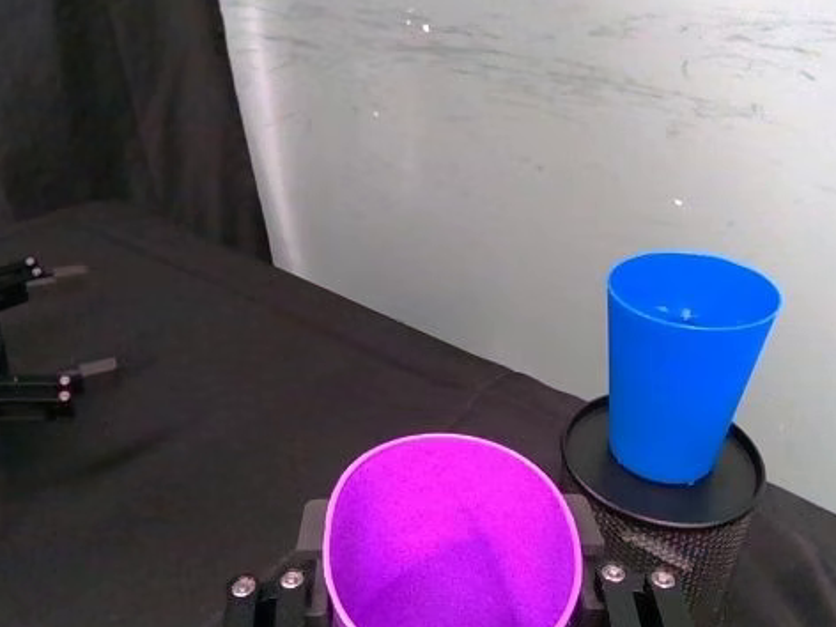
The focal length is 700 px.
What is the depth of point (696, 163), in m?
0.664
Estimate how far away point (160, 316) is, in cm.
60.7
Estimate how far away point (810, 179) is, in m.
0.604
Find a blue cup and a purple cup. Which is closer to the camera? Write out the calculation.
Blue cup: at (663, 289), depth: about 29.9 cm
Purple cup: at (450, 546), depth: about 17.0 cm
Compare the depths: 17.0 < 29.9
Closer to the camera: purple cup
